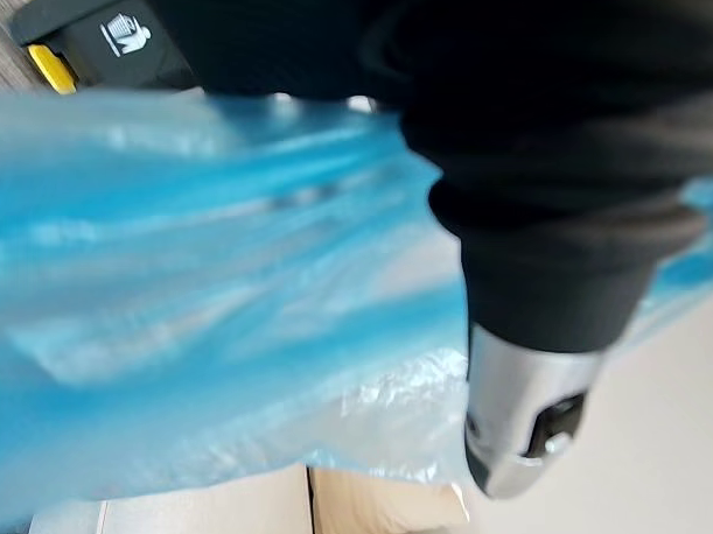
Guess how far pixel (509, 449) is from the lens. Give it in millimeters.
94 mm

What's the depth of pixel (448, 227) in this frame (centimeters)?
6.7 cm

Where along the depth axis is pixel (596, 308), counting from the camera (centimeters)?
6.1 cm

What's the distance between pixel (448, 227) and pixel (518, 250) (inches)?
0.5 in

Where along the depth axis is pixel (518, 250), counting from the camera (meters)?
0.064 m

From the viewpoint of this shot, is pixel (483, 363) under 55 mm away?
nope

